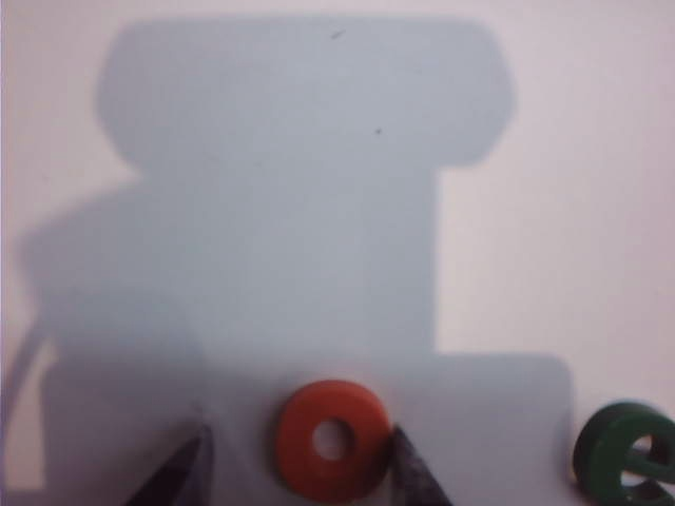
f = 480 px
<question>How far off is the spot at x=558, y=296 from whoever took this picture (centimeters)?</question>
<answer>10.0cm</answer>
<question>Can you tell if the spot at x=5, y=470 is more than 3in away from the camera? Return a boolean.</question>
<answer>true</answer>
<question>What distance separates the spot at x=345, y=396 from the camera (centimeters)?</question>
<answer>9.6cm</answer>
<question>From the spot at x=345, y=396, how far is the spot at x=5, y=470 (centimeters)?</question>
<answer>7.3cm</answer>
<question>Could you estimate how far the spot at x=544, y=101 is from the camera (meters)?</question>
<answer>0.097m</answer>
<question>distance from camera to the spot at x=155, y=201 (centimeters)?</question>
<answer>9.6cm</answer>
